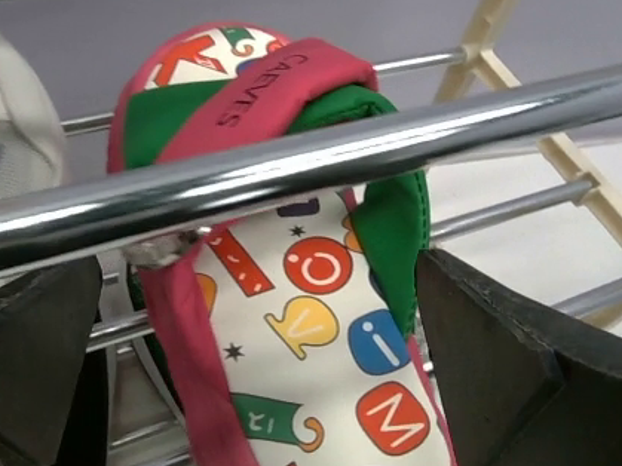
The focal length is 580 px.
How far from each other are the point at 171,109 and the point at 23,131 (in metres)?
0.060

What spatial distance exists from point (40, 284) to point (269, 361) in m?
0.093

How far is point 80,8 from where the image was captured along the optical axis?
34.8cm

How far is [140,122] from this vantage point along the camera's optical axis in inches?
8.70

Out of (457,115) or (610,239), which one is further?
(610,239)

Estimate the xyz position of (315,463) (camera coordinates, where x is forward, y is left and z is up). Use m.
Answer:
(0.178, -0.001, -0.069)

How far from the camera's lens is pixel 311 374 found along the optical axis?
193mm

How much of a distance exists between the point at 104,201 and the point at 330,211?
156 mm

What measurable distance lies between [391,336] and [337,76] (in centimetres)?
9.1

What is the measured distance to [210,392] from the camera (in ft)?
0.614

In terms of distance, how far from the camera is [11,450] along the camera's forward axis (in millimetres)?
102

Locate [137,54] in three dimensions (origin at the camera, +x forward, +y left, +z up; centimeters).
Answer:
(38.9, 12.0, 12.4)

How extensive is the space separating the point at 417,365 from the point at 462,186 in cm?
39.5

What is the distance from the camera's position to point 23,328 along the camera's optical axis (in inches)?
4.16

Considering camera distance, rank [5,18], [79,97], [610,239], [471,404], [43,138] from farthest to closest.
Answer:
[610,239] → [79,97] → [5,18] → [43,138] → [471,404]

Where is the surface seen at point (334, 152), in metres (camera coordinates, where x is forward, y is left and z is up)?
(0.087, -0.003, 0.012)

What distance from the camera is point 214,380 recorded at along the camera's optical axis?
18.6 cm

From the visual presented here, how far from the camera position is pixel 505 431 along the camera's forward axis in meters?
0.097

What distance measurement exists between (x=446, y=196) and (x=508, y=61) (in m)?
0.134

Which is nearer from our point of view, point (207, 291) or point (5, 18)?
point (207, 291)

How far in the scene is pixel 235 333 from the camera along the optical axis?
19.5cm

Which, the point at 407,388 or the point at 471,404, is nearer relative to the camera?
the point at 471,404

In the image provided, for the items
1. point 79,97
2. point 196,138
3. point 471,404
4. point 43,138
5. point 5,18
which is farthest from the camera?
point 79,97
